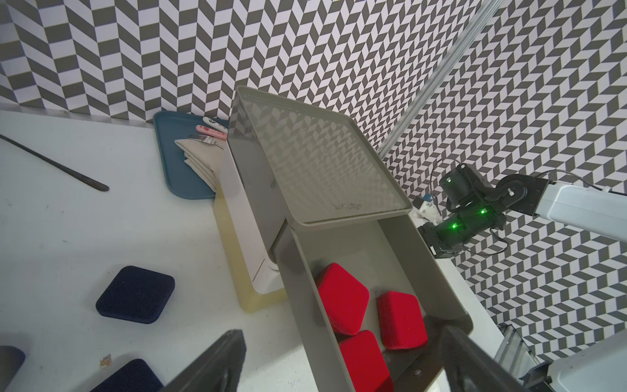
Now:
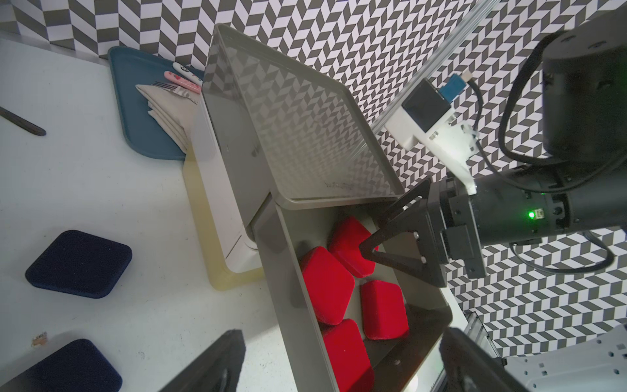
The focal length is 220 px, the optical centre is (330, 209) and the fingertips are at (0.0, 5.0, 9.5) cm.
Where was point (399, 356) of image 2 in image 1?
[420, 366]
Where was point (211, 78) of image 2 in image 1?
[234, 125]
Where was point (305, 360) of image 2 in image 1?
[324, 367]
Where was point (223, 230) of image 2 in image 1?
[249, 256]
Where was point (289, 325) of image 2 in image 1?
[310, 338]
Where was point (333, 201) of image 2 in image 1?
[342, 221]
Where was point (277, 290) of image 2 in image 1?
[299, 309]
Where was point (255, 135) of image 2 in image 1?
[270, 170]
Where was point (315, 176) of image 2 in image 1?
[325, 201]
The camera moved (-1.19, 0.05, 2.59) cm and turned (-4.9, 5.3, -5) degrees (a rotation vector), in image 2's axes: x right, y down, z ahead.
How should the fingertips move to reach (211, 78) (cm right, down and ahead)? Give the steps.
Same point in image 1: (234, 125)
Lens distortion: small, but non-square pixels can throw off triangulation
Depth by eye ≈ 23.4 cm
Right of the camera ≈ -12.8 cm
Down from the camera ≈ -13.1 cm
Offset = (right, down, depth) - fingertips = (-12.8, -13.1, 23.4) - (0.0, 5.0, 9.5) = (-12.8, -18.1, 13.9) cm
Between the fingers? no
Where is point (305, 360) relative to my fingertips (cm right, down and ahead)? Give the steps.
Same point in image 1: (324, 367)
Lens distortion: small
Without the rotation = (324, 367) rotated by (4.9, -5.3, 5) degrees = (292, 339)
Shift in y = 339 - 360 = -21 px
Pixels from centre = 339 - 209 = 130 px
Depth = (focal length × move down - pixels from centre × move ahead) / shift = (220 × 0.05 - 130 × 2.59) / (-21) = (11 - 336.7) / (-21) = -325.7 / (-21) = 15.5 cm
Right of the camera ≈ -1.9 cm
Down from the camera ≈ 10.0 cm
Offset = (right, down, depth) - fingertips = (-1.9, 10.0, 15.5) - (0.0, 5.0, 9.5) = (-1.9, 5.0, 6.0) cm
Between the fingers? no
